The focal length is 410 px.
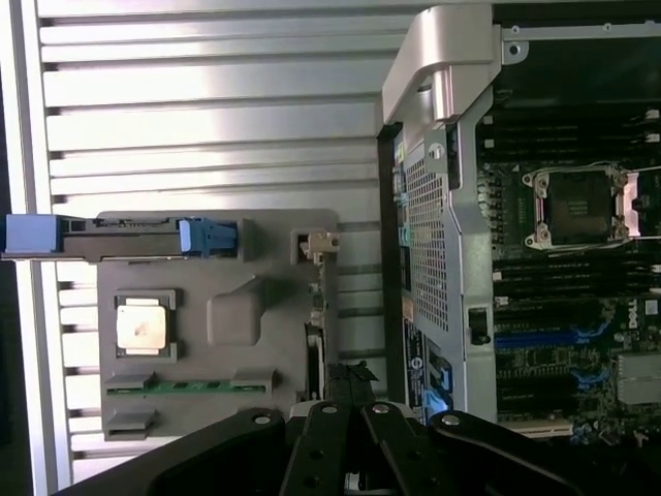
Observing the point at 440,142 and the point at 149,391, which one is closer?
the point at 440,142

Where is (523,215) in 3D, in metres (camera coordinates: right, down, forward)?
(0.173, -0.033, 0.362)

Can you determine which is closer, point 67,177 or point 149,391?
point 149,391

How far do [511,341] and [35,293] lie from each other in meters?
0.43

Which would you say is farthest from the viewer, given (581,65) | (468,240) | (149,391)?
(149,391)

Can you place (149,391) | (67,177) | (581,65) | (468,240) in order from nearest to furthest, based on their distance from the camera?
(468,240) < (581,65) < (149,391) < (67,177)

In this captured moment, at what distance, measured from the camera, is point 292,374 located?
0.38 m

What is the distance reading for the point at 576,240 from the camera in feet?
1.19

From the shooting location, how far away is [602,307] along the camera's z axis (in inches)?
14.48

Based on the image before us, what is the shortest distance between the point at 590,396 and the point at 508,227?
174 mm

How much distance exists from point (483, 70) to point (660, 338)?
0.33 metres

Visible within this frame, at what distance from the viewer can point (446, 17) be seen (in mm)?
207

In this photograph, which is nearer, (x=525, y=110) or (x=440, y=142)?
(x=440, y=142)

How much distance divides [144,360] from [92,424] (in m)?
0.09

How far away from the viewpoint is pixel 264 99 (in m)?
0.37

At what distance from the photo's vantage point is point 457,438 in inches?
3.67

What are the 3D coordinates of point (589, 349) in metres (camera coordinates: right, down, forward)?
(0.238, 0.089, 0.369)

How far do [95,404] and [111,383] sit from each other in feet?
0.17

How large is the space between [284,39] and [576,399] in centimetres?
42.5

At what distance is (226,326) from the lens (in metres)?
0.23

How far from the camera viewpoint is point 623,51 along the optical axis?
0.767ft

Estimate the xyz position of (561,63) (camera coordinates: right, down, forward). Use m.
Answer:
(0.145, -0.118, 0.251)

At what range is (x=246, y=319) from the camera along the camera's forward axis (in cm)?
23.3
